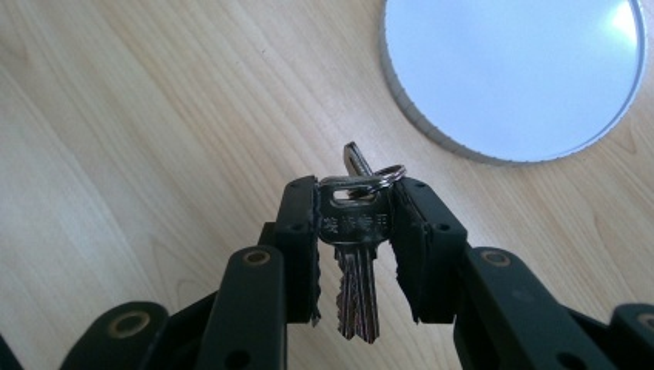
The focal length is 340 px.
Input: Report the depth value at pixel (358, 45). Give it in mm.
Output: approx. 218 mm
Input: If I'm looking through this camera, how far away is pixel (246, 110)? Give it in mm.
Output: approx. 212 mm
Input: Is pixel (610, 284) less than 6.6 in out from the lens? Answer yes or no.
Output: no
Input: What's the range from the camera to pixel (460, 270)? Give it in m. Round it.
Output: approx. 0.07 m
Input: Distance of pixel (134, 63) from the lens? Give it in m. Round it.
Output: approx. 0.21 m
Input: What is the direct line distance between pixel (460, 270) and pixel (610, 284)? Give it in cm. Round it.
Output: approx. 21 cm
